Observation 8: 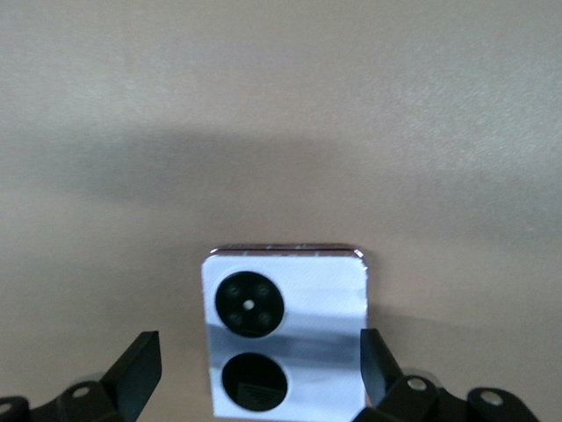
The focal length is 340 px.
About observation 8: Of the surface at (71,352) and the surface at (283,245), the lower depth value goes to the surface at (283,245).
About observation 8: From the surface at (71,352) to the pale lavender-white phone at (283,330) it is 0.13 m.
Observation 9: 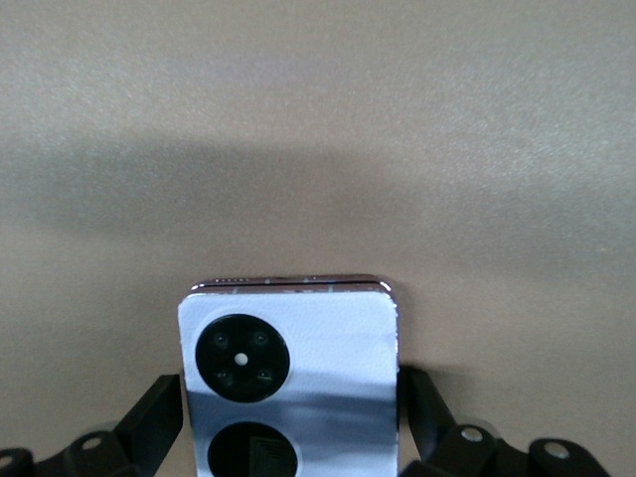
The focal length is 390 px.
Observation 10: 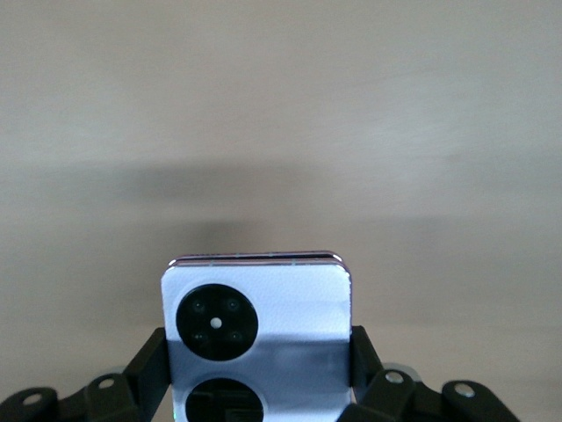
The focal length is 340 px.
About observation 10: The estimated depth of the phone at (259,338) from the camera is 0.13 m.
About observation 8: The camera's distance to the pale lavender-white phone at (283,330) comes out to 0.15 m.
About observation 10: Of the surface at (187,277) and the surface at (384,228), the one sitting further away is the surface at (384,228).
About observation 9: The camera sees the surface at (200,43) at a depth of 0.12 m.
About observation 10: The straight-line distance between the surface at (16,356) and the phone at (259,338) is 0.31 m.
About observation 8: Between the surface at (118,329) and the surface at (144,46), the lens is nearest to the surface at (144,46).
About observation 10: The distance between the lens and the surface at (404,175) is 0.27 m.
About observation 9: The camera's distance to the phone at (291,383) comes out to 0.13 m.
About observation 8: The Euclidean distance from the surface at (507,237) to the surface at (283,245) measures 0.10 m.
